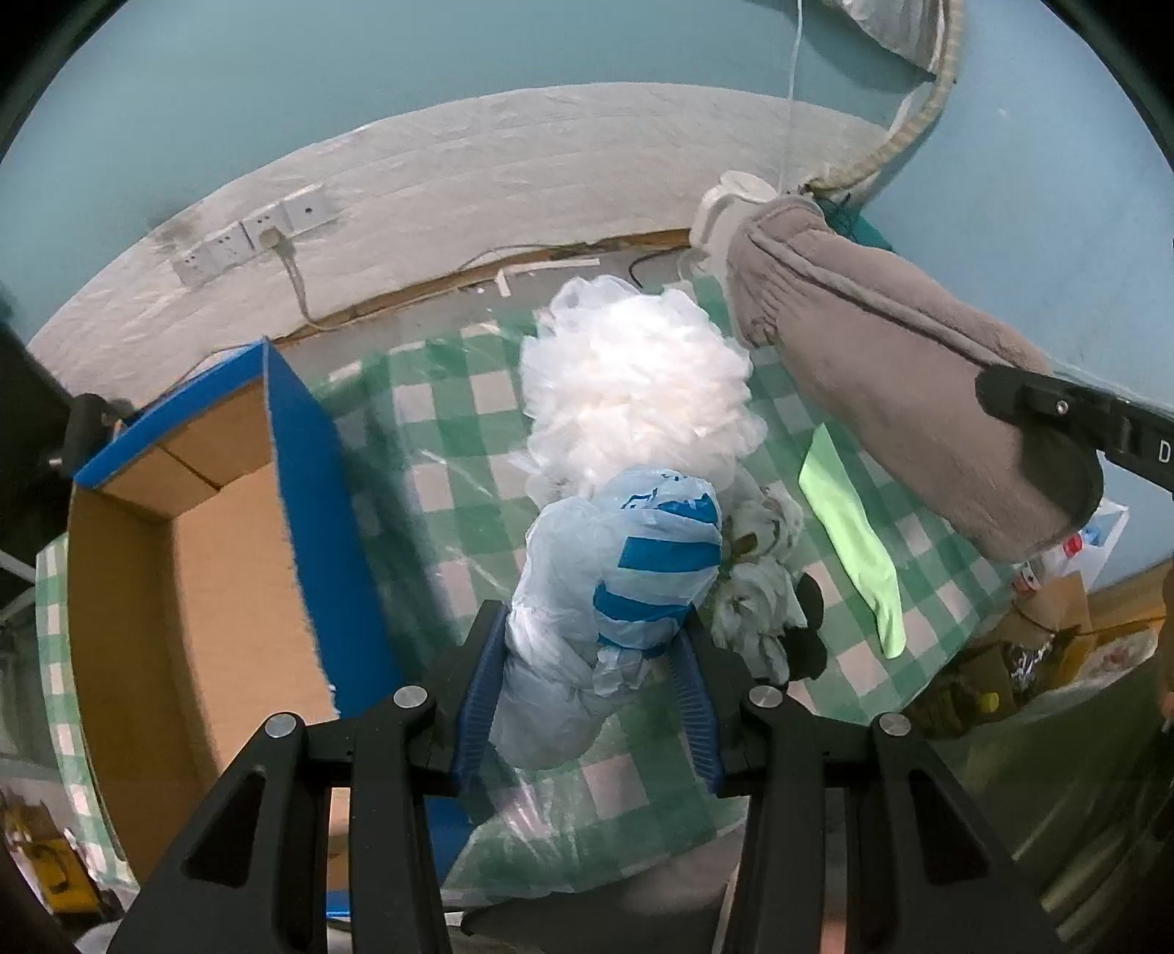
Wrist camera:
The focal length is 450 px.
What's the pale plastic bag near (x=617, y=568)'s width? Report lengths in centimeters. Digits only. Answer: 4.1
The cardboard box near (x=226, y=601) is how far from the camera? Report lengths in centimeters. Digits only. Answer: 25.7
